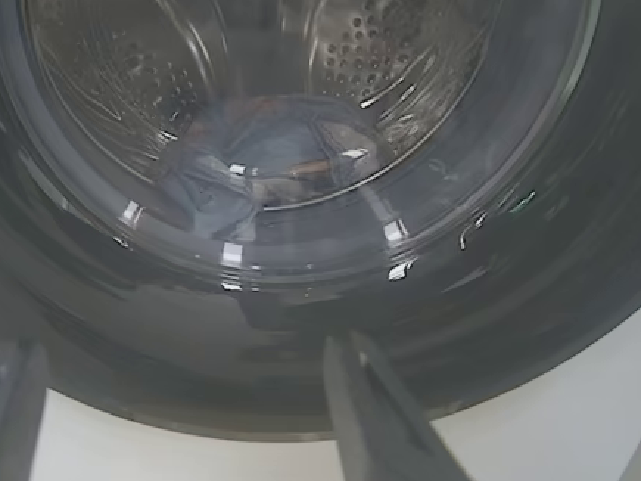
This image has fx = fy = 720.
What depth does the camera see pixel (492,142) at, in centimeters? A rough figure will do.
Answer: approx. 41 centimetres
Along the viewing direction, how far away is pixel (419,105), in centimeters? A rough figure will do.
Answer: approx. 41 centimetres
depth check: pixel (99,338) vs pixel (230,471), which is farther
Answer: pixel (230,471)
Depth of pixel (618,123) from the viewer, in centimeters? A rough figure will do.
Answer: approx. 39 centimetres
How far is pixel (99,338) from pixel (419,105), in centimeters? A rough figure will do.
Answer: approx. 22 centimetres
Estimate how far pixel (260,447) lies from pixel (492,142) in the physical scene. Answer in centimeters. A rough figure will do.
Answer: approx. 26 centimetres
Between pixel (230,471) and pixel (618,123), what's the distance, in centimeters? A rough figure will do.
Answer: approx. 34 centimetres
